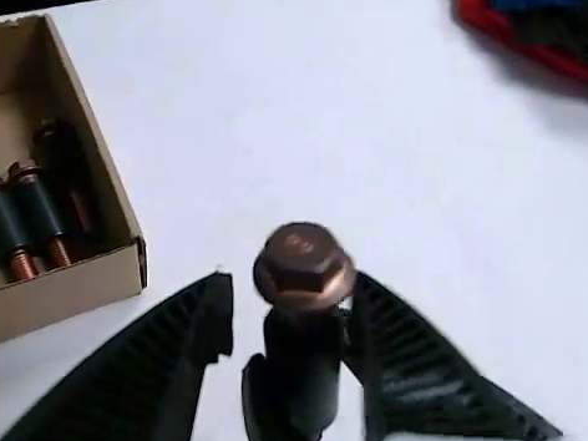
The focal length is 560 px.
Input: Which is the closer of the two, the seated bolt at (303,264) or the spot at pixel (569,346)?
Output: seated bolt at (303,264)
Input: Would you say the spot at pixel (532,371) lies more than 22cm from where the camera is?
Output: Yes
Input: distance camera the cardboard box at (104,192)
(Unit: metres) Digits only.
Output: 0.271
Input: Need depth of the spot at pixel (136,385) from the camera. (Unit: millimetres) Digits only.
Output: 94
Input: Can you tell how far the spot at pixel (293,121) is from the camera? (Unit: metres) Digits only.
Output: 0.362
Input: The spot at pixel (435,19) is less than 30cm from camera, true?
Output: No
